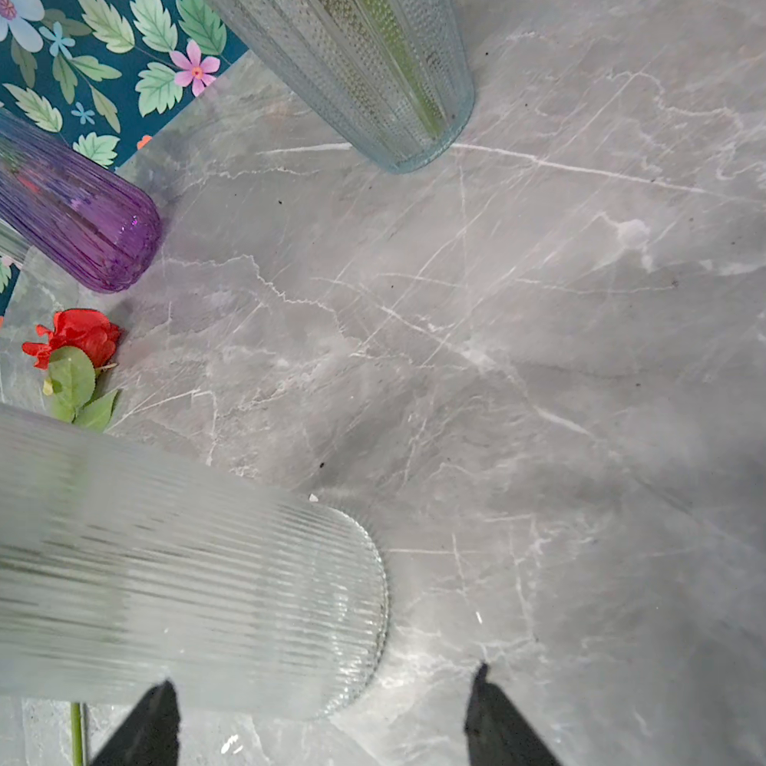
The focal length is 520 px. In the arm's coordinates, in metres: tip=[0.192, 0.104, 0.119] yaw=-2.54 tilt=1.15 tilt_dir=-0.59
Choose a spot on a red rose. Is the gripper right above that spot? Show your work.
Red rose: at (81, 327)
Where the gripper would land: (533, 725)
Gap right in the image ≈ -0.316 m
Gap up in the image ≈ 0.298 m
Image right, in the arm's axes = (cos(yaw), sin(yaw)) = (cos(-2.54), sin(-2.54)) = (-0.824, -0.566)
Image up, in the arm's axes = (-sin(yaw), cos(yaw)) = (0.566, -0.824)
Move = gap right × image right + gap up × image up = -0.316 × (-0.824, -0.566) + 0.298 × (0.566, -0.824) = (0.429, -0.067) m
New position = tip + move = (0.192, 0.104) + (0.429, -0.067) = (0.621, 0.037) m
Length of the move = √(0.429² + (-0.067)²) = 0.434 m
Lined up (within 0.02 m)? 0.434 ≥ 0.02, so no
